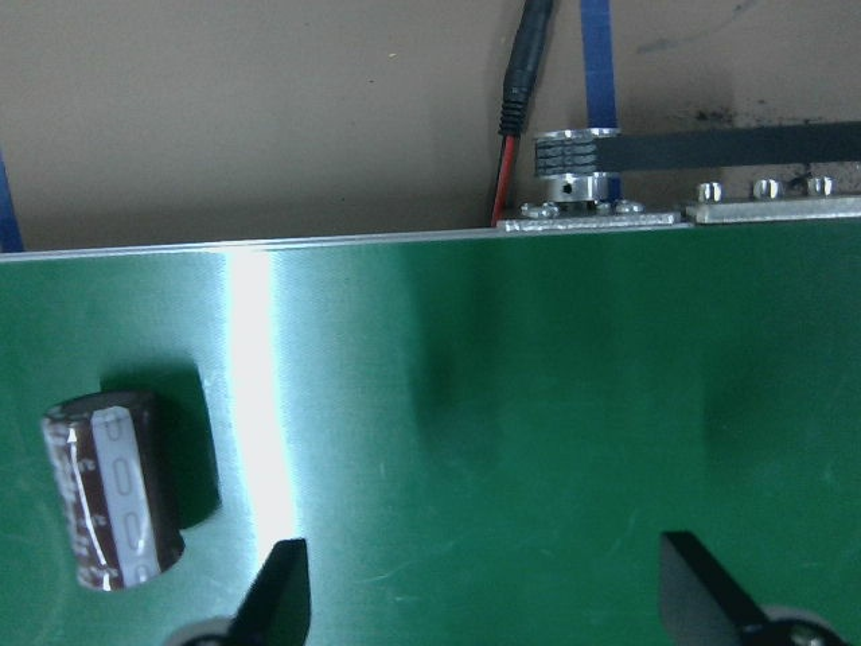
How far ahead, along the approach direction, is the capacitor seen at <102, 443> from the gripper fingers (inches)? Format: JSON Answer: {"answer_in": 0.9}
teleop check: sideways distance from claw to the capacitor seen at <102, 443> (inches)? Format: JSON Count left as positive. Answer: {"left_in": 4.3}
